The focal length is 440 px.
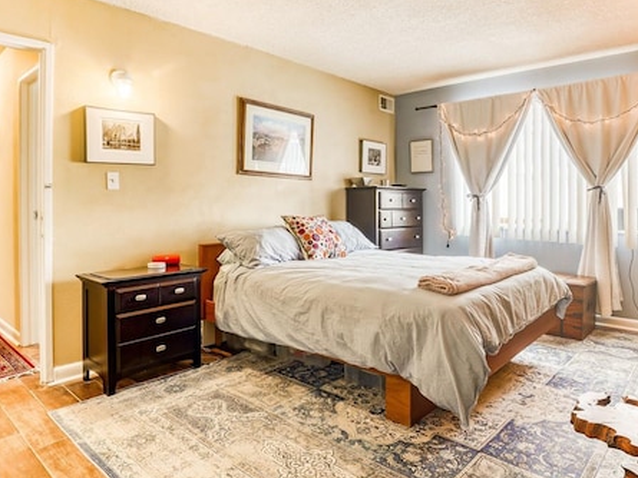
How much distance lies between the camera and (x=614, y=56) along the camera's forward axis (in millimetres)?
3871

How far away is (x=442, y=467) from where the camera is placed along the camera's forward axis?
1916 mm

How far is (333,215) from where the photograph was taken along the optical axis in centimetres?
497

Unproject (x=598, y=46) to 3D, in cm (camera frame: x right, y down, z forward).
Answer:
(252, -174, 372)

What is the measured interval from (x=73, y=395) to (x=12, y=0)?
2.46 m

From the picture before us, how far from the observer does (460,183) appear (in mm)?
5105

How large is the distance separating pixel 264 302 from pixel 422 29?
250cm

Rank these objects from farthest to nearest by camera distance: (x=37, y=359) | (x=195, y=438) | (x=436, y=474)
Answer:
(x=37, y=359) → (x=195, y=438) → (x=436, y=474)

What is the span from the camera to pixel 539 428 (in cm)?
221

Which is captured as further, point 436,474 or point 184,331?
point 184,331

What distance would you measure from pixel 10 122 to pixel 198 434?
10.6 feet

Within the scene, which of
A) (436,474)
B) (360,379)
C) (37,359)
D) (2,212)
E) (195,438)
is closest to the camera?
(436,474)

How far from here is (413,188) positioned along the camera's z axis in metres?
5.18

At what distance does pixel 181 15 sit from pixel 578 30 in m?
3.16

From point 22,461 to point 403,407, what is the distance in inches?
69.5

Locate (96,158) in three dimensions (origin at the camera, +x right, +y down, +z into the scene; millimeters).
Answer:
(-1519, -564, 3154)

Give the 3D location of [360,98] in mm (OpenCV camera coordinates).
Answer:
(509, -1697, 5197)

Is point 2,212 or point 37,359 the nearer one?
point 37,359

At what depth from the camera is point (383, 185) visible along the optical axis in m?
5.02

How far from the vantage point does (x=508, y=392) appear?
2.63m

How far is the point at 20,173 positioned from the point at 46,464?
249cm

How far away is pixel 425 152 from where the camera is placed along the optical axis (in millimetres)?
5354

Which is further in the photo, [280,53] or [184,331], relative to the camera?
[280,53]
